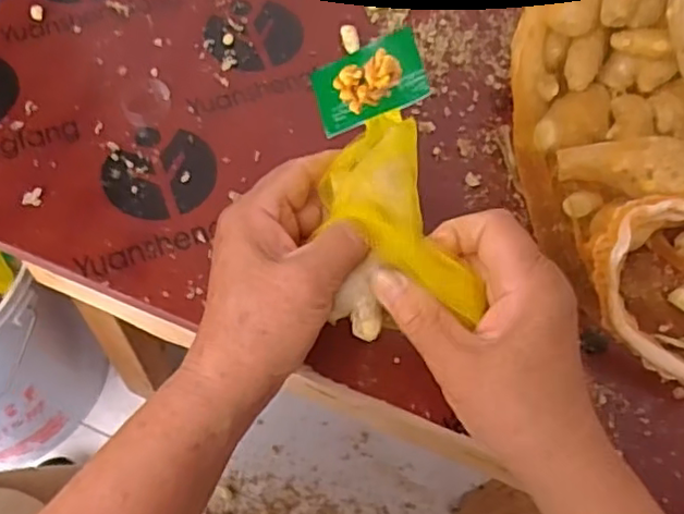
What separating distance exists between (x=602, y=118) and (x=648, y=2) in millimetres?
73

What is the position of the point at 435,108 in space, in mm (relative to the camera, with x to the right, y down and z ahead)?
(65, -103, 476)

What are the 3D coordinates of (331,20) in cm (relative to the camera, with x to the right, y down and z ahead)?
(-0.8, -17.8, 51.5)

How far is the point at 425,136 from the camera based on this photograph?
465 millimetres

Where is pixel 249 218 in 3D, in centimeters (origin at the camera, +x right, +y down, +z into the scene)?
(-4.3, -1.8, 31.9)

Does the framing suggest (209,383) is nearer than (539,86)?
Yes

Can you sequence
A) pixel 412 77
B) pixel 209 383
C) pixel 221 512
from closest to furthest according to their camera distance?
pixel 209 383, pixel 412 77, pixel 221 512

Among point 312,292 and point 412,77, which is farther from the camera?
point 412,77

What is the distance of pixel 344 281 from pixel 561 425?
0.113m

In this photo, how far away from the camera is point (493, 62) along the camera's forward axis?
0.503 m

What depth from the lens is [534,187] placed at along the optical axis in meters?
0.443

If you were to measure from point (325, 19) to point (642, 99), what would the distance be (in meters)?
0.232

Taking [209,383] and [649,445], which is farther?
[649,445]

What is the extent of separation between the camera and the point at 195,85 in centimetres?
47.4

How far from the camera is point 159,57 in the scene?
1.593 feet

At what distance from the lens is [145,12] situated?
1.663 ft

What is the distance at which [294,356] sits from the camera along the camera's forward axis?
308 millimetres

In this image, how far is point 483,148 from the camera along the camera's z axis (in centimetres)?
46.3

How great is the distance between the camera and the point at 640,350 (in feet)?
1.235

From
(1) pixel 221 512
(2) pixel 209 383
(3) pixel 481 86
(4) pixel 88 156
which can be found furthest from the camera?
(1) pixel 221 512

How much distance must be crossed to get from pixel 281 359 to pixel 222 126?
21.2cm

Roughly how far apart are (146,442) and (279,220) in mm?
116

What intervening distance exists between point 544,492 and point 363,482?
0.555 meters
